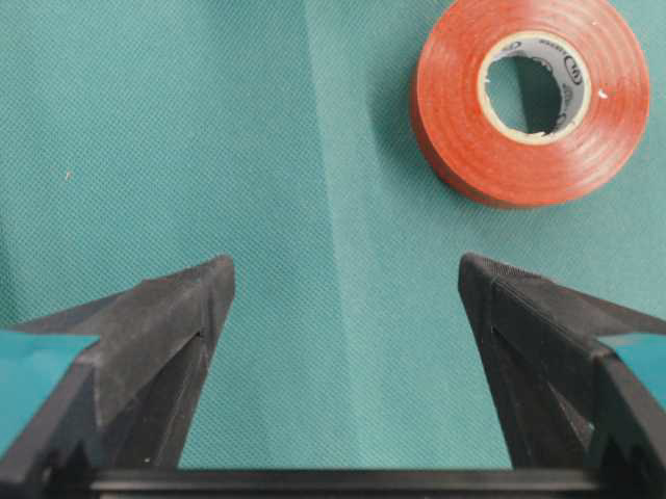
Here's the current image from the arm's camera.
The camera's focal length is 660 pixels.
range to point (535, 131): 23 centimeters
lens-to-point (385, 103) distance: 23 centimeters
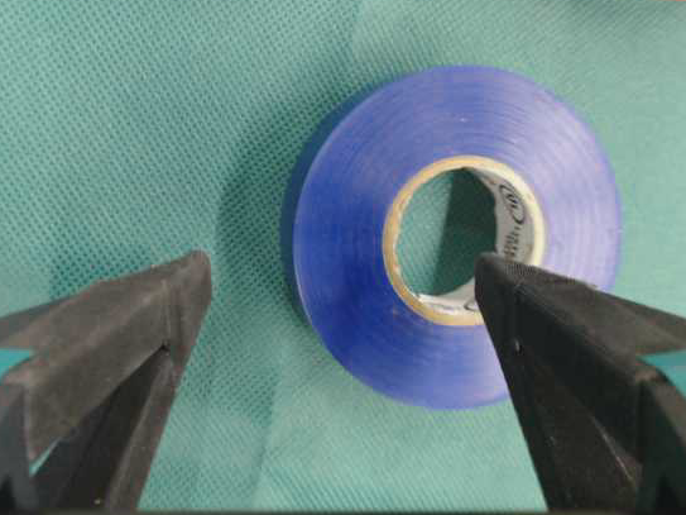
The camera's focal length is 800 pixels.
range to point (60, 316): 12 centimeters
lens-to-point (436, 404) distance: 18 centimeters
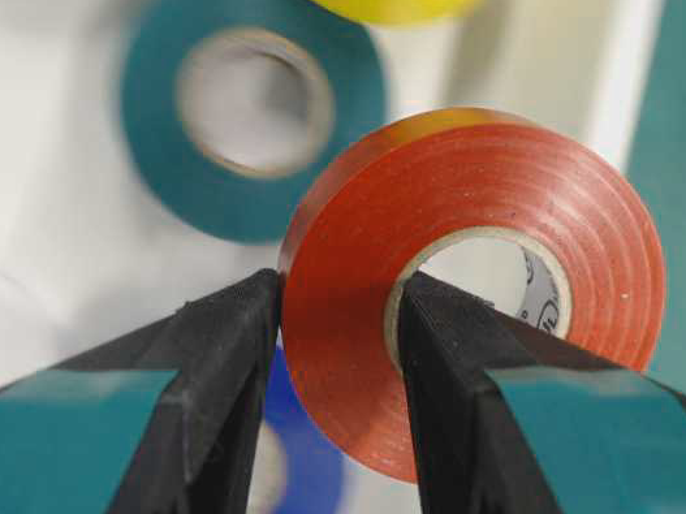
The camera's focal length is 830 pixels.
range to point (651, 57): 25 centimeters
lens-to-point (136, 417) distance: 8 centimeters
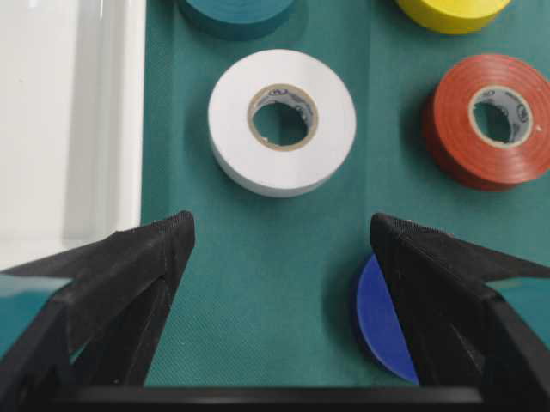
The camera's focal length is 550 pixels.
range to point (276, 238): 28 centimeters
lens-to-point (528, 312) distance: 9 centimeters
